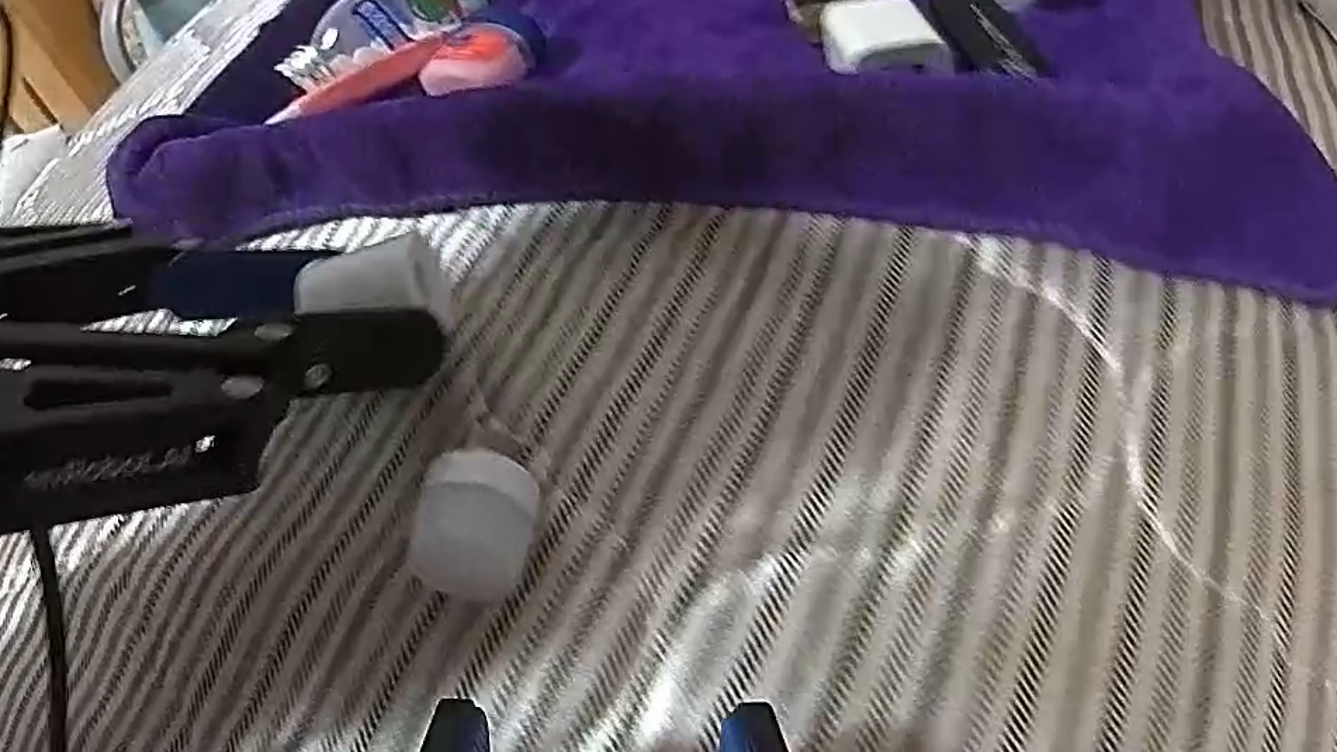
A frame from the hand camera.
> Exceeds 0.009 m in width: the small white capped bottle at (471, 517)? Answer yes or no.
yes
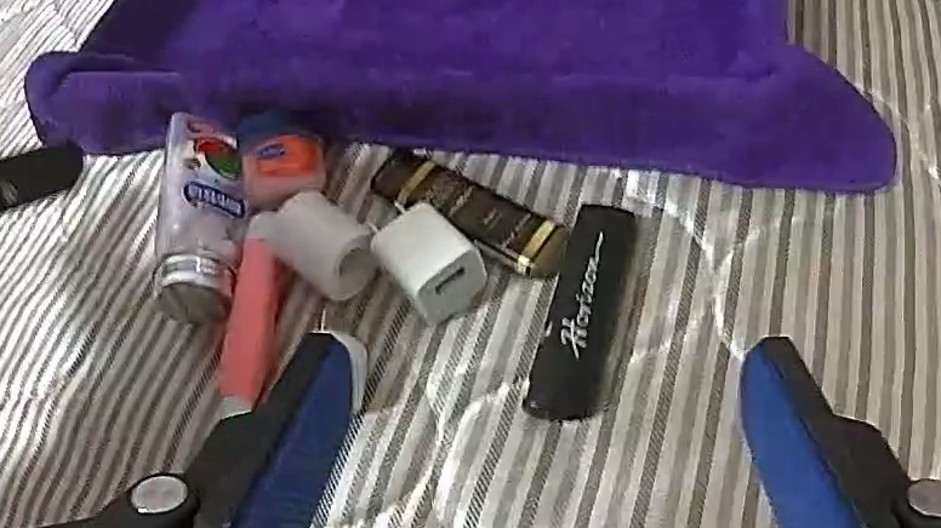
> Exceeds 0.039 m in width: the white cylinder at (325, 240)? Answer yes or no.
no
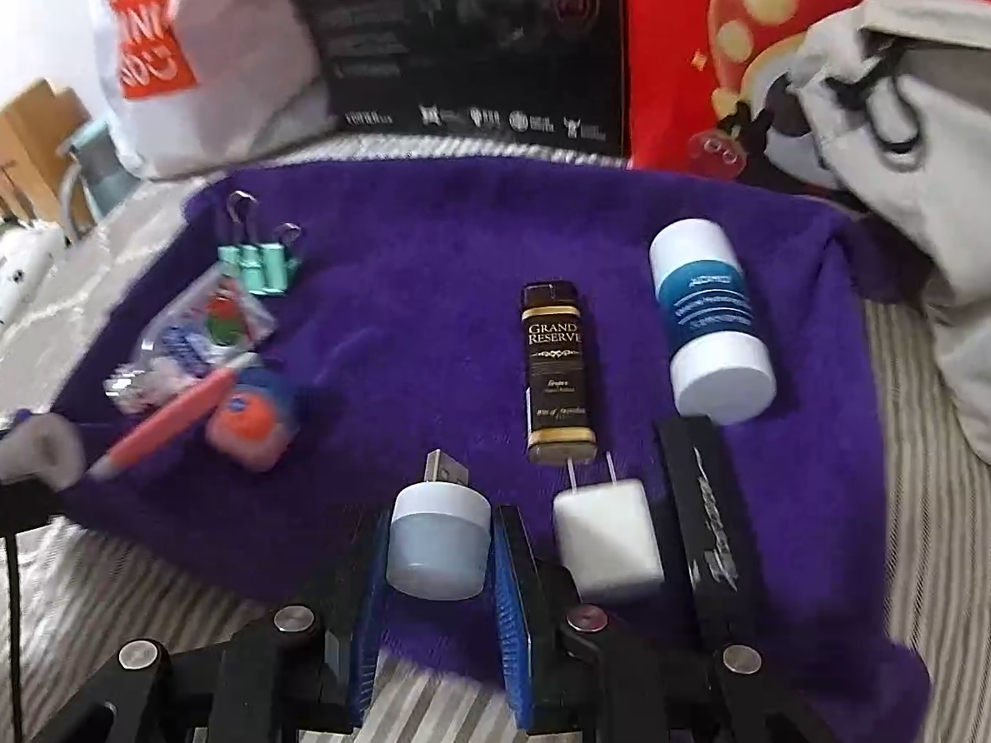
> Exceeds 0.009 m in width: the brown bottle at (558, 374)? Answer yes or no.
yes
